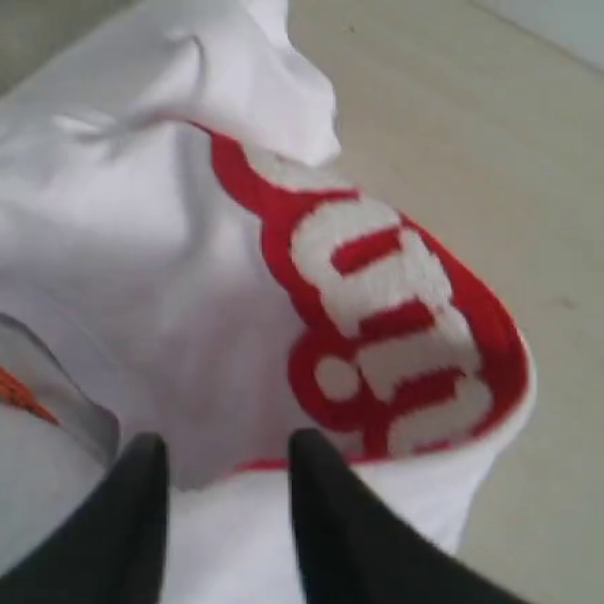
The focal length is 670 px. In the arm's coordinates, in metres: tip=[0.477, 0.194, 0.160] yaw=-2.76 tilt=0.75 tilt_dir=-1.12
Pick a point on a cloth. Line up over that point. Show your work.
Cloth: at (207, 292)
Where the gripper would land: (246, 515)
Gap right in the image ≈ -0.017 m
Gap up in the image ≈ 0.094 m
Image right, in the arm's axes = (cos(yaw), sin(yaw)) = (cos(-2.76), sin(-2.76)) = (-0.928, -0.372)
Image up, in the arm's axes = (-sin(yaw), cos(yaw)) = (0.372, -0.928)
Move = gap right · image right + gap up · image up = -0.017 · (-0.928, -0.372) + 0.094 · (0.372, -0.928) = (0.051, -0.081) m
Goal = tip + move = (0.477, 0.194) + (0.051, -0.081) = (0.528, 0.113) m
Distance to move = √(0.051² + (-0.081)²) = 0.096 m
Lined up to begin with (within 0.02 m)? 0.096 ≥ 0.02, so no
